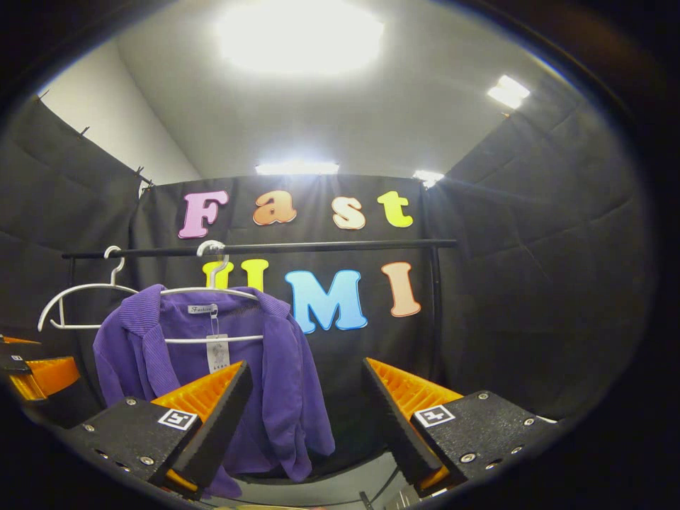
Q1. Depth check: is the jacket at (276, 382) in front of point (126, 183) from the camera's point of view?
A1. yes

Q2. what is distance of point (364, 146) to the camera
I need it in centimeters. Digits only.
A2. 250.3

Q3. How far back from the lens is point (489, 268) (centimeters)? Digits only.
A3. 80.2

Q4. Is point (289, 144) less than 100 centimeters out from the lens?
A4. no

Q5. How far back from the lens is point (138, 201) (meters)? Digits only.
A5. 0.946

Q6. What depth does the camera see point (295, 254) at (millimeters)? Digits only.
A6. 1025

